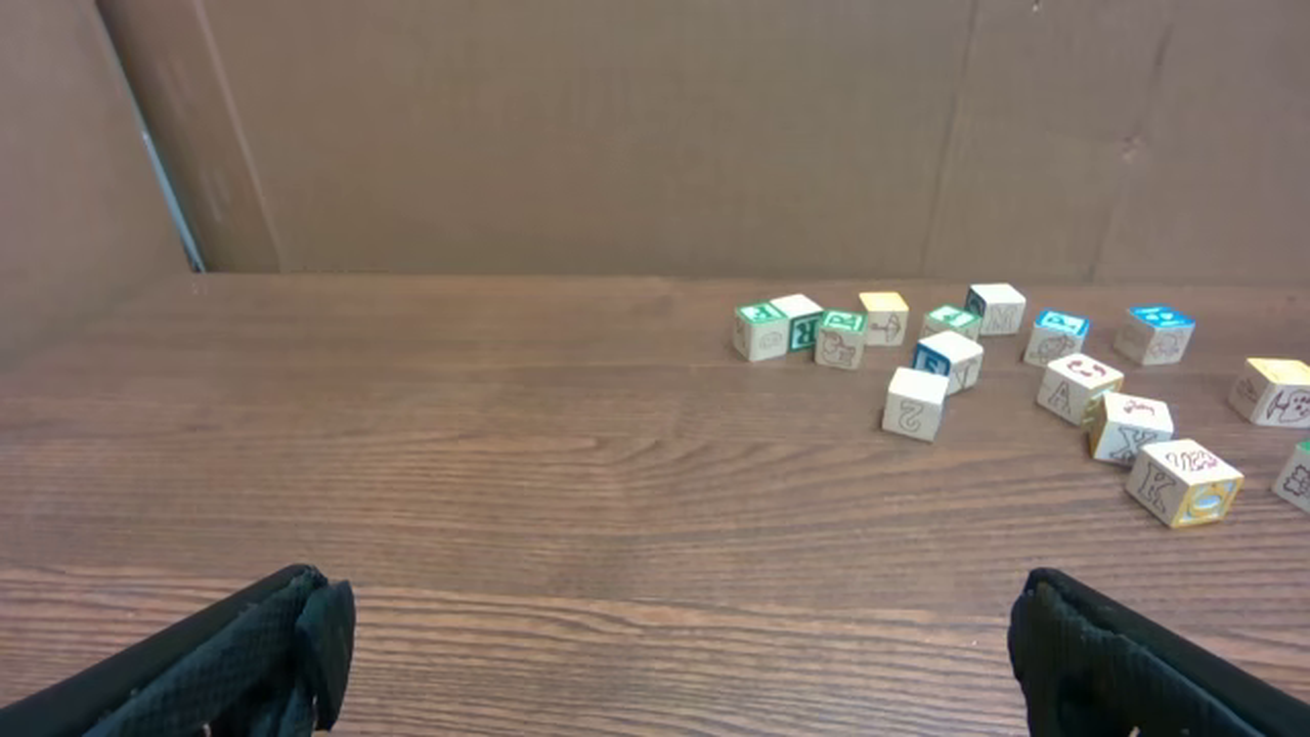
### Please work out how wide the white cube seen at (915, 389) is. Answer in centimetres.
3 centimeters.

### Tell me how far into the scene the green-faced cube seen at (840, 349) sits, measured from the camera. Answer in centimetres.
46 centimeters.

